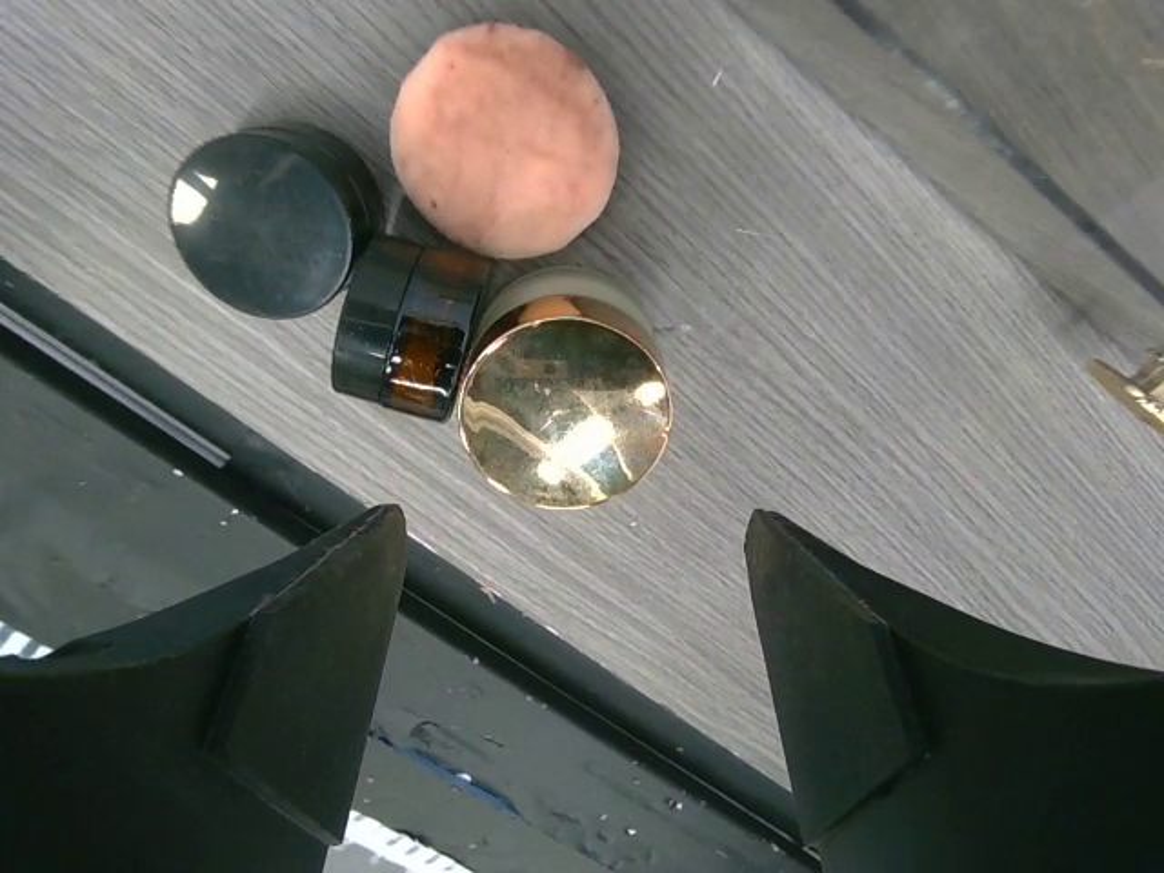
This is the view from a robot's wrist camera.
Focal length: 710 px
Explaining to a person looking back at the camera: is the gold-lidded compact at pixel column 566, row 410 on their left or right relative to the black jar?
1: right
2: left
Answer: 2
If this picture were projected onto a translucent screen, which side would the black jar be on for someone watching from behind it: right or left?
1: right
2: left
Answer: 1
